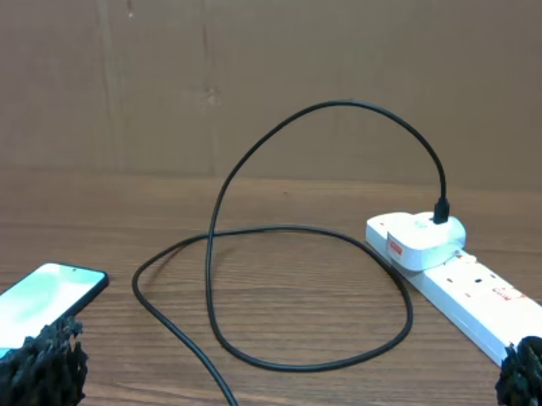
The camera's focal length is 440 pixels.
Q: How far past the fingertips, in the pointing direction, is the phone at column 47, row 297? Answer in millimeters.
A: 236 millimeters
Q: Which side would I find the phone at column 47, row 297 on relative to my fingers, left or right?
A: Left
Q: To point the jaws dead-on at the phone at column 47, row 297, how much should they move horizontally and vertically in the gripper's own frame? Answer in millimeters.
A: Left: 225 millimeters / down: 166 millimeters
